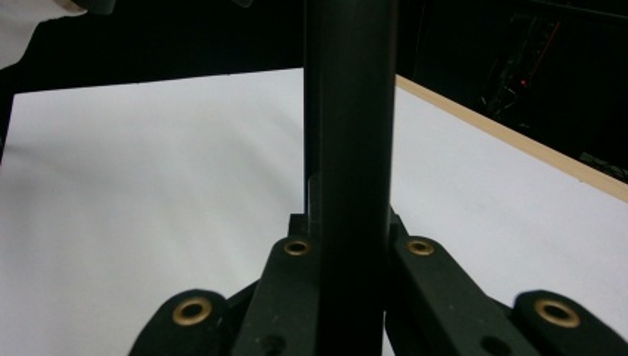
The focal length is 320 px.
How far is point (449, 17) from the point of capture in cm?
138.7

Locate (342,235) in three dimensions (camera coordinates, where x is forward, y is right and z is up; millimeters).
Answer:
(61, 6, -11)

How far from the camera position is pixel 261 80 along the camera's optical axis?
1.589 ft

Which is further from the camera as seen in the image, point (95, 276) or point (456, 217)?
point (456, 217)

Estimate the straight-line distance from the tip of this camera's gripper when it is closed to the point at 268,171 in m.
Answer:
0.197

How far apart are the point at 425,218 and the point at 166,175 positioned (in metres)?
0.226

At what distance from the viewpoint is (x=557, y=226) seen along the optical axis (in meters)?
0.277

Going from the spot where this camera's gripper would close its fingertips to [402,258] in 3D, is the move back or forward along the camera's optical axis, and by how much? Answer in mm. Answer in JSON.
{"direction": "back", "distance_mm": 43}

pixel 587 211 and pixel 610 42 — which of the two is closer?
pixel 587 211

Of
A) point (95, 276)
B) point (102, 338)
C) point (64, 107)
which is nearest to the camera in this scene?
point (102, 338)

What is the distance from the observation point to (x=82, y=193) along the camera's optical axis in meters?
0.254

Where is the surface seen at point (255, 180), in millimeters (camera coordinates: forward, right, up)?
(289, -52, -3)

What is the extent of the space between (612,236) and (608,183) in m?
0.154

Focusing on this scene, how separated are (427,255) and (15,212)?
291mm

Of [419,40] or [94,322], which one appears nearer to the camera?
[94,322]

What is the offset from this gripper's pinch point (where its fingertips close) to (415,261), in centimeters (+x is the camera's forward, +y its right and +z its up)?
(-4.4, 1.3, -1.1)

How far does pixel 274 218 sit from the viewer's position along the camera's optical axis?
25.2cm

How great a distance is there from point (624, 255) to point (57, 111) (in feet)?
1.829

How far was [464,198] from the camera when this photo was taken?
11.71 inches

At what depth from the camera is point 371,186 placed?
59mm

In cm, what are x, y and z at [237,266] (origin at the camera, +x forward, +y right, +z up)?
(21.2, -5.0, -5.9)

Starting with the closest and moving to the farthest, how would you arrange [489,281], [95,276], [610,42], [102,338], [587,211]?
1. [102,338]
2. [95,276]
3. [489,281]
4. [587,211]
5. [610,42]

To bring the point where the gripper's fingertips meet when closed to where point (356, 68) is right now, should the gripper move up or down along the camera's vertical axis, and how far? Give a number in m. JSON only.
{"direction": "up", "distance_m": 0.025}

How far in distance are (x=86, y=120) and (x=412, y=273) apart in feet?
1.293

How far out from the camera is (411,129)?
1.318 feet

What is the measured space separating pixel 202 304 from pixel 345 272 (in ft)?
0.091

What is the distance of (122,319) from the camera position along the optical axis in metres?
0.176
